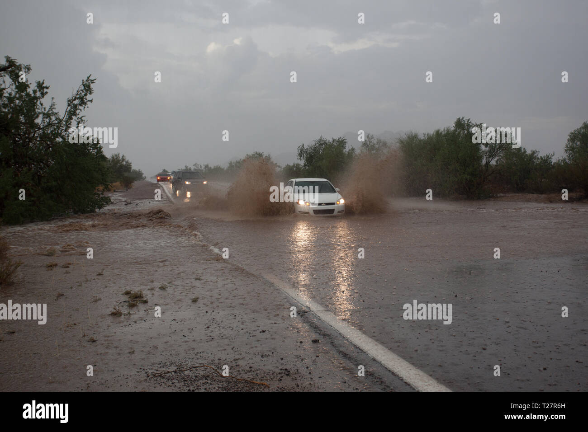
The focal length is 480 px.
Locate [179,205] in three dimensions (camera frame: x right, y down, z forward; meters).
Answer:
(-6.41, -0.59, 26.88)

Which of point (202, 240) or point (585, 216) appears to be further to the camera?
point (585, 216)

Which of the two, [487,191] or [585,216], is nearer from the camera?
[585,216]

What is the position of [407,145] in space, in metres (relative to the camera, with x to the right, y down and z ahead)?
(8.53, -5.31, 36.03)

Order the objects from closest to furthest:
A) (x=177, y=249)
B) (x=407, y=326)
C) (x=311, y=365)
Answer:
(x=311, y=365) < (x=407, y=326) < (x=177, y=249)

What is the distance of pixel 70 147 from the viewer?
19188mm

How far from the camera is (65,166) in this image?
19078 mm

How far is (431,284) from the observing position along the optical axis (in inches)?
278

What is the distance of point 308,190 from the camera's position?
19328 mm

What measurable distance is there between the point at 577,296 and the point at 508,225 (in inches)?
353

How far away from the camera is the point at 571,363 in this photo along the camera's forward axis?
13.0 feet

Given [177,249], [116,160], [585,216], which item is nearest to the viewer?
[177,249]

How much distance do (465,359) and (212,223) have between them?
13.9 meters

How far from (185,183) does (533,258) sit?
97.5 feet

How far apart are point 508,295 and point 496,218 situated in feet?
38.6

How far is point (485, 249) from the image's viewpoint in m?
10.3

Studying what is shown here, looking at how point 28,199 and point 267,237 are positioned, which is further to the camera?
point 28,199

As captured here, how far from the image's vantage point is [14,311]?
603 cm

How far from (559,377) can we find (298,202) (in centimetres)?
1506

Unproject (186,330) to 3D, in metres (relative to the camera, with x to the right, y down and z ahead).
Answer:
(-1.16, 1.22, 5.15)

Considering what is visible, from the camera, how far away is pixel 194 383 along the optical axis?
12.3ft

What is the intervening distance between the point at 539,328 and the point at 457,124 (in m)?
28.1

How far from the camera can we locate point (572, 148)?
133 ft
